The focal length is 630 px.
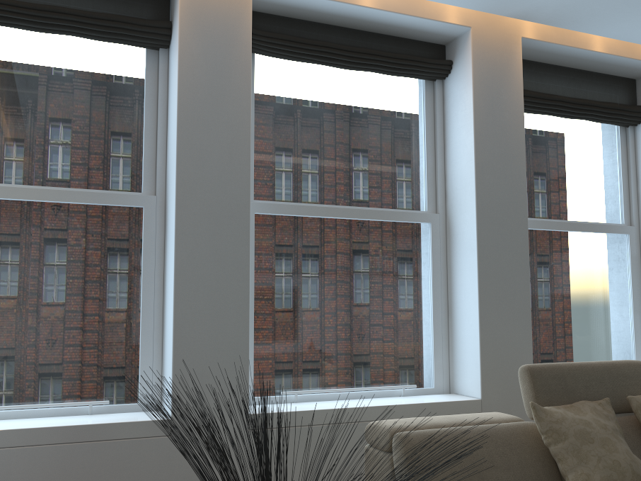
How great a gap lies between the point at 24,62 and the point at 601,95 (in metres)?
3.98

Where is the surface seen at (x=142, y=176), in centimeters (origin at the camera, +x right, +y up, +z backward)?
(-100, 36, -351)

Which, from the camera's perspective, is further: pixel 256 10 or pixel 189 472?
pixel 256 10

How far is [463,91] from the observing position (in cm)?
408

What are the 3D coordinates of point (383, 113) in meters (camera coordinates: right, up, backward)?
(0.41, 0.83, -4.15)

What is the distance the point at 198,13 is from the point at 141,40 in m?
0.38

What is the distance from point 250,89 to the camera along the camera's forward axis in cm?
341

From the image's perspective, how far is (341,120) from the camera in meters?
4.03

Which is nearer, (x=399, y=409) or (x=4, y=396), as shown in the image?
(x=4, y=396)

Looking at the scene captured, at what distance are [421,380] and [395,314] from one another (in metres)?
0.45

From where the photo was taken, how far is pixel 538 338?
4.40 m

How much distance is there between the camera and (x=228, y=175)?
3.32 meters

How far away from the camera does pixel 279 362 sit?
3663mm

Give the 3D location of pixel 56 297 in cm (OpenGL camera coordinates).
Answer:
(-137, -30, -324)

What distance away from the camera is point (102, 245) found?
11.0ft

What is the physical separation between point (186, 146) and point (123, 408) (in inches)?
55.9

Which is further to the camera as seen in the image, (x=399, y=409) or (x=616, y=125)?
(x=616, y=125)

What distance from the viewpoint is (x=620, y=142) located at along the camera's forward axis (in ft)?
16.2

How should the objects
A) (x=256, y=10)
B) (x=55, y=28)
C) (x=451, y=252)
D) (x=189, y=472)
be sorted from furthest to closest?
(x=451, y=252) > (x=256, y=10) > (x=55, y=28) > (x=189, y=472)

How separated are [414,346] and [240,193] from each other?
1.54 meters

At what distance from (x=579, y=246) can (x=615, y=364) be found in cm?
154

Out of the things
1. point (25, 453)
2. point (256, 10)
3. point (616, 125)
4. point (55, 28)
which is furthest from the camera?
point (616, 125)

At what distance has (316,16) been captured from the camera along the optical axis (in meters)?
3.86
